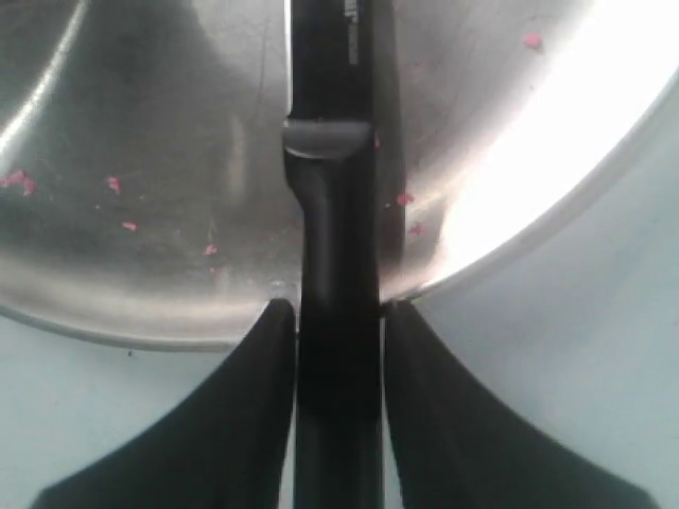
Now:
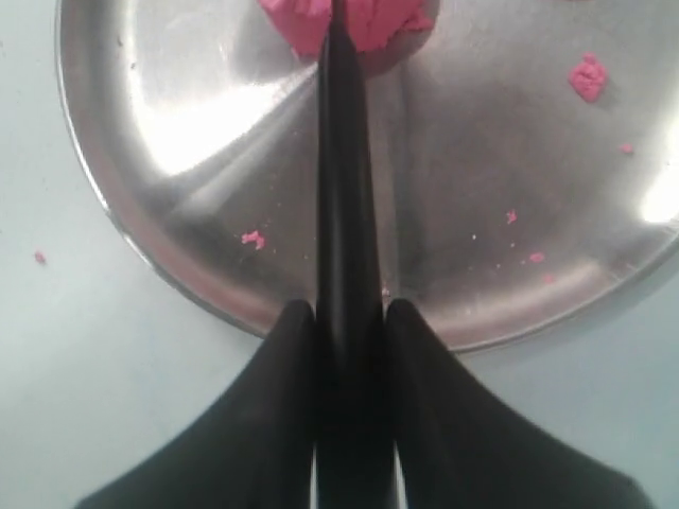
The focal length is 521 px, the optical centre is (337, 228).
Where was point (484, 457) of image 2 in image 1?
on the gripper
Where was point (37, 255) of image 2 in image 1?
out of view
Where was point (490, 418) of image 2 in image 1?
on the gripper
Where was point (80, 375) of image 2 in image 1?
out of view
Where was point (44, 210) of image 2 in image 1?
out of view
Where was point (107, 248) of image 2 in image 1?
out of view
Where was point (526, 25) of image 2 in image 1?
out of view
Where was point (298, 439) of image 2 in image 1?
on the gripper
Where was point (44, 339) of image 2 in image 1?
out of view
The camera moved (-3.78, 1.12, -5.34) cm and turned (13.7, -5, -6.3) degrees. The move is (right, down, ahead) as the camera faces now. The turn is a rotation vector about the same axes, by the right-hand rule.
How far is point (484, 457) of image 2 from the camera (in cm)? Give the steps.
In image 1: it moves with the camera, so can't triangulate
Depth by eye ≈ 6.3 cm
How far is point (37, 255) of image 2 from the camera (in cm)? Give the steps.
In image 1: out of view, so can't triangulate
Depth by eye ≈ 23.2 cm
